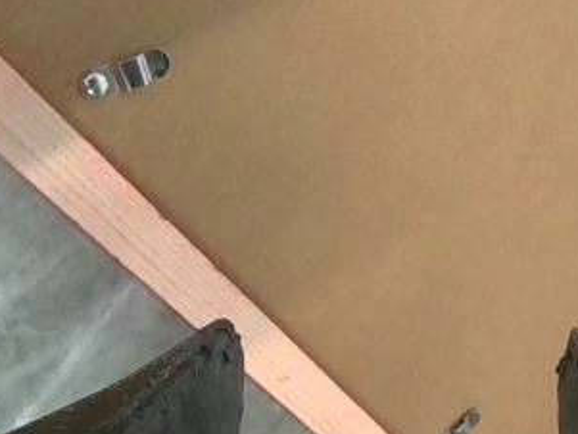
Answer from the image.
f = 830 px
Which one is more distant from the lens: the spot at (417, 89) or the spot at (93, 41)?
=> spot at (417, 89)
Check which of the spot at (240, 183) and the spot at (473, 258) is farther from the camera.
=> spot at (473, 258)
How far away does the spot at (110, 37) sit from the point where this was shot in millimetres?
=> 210
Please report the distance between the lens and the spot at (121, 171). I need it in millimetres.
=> 219
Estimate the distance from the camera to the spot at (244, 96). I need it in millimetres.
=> 233
